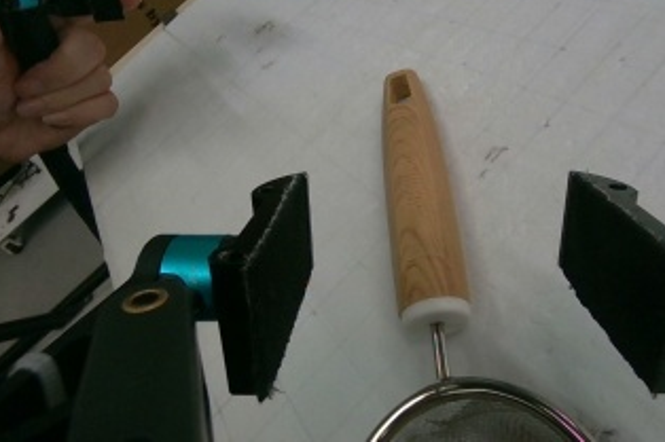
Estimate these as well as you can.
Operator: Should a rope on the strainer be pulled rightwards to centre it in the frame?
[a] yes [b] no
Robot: [b]
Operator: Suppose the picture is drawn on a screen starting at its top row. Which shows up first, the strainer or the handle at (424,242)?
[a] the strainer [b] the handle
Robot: [b]
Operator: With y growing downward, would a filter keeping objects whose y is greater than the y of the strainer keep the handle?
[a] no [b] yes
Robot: [a]
